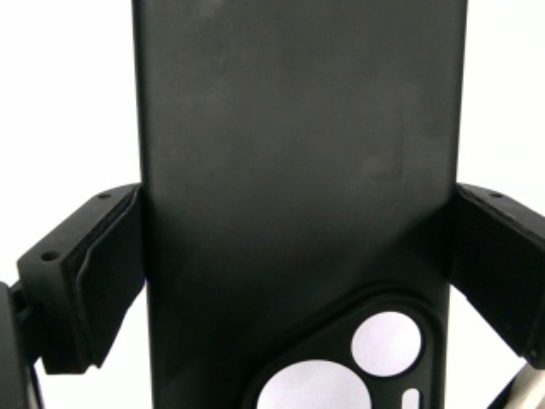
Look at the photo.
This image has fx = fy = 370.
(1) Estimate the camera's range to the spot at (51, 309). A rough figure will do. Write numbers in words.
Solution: six centimetres
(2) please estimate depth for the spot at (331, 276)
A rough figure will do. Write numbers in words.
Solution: nine centimetres
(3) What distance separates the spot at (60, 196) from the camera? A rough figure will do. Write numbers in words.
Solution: eighteen centimetres
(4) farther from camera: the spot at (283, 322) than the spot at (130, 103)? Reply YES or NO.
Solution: NO
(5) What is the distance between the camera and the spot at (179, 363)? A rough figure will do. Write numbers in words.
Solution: nine centimetres
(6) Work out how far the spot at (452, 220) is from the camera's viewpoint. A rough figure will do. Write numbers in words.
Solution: nine centimetres
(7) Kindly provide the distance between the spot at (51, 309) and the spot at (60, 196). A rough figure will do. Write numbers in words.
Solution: fourteen centimetres
